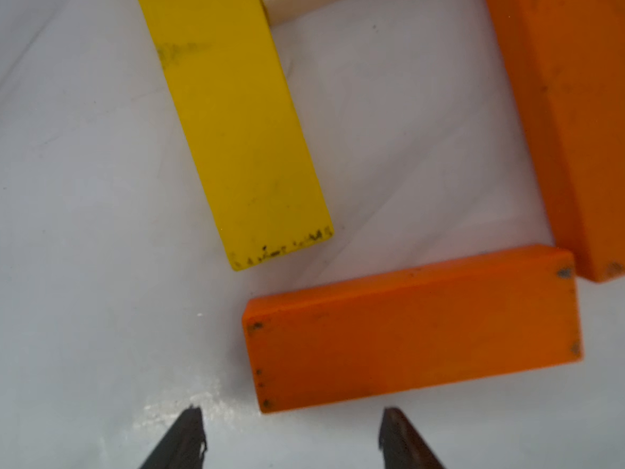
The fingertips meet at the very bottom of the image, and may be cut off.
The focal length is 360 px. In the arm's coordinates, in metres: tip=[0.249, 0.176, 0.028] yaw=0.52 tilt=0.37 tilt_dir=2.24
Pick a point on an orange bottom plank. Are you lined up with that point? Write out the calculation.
Orange bottom plank: at (413, 327)
Spot straight below the gripper: (293, 415)
Gap right in the picture ≈ 0.033 m
Gap up in the picture ≈ 0.026 m
Picture right, in the arm's axes = (cos(yaw), sin(yaw)) = (cos(0.52), sin(0.52)) = (0.868, 0.497)
Picture up, in the arm's axes = (-sin(yaw), cos(yaw)) = (-0.497, 0.868)
Move = gap right * picture right + gap up * picture up = 0.033 * (0.868, 0.497) + 0.026 * (-0.497, 0.868) = (0.016, 0.039) m
Goal = tip + move = (0.249, 0.176) + (0.016, 0.039) = (0.265, 0.215) m
Length of the move = sqrt(0.016^2 + 0.039^2) = 0.042 m
Lined up (within 0.02 m)? 0.042 >= 0.02, so no
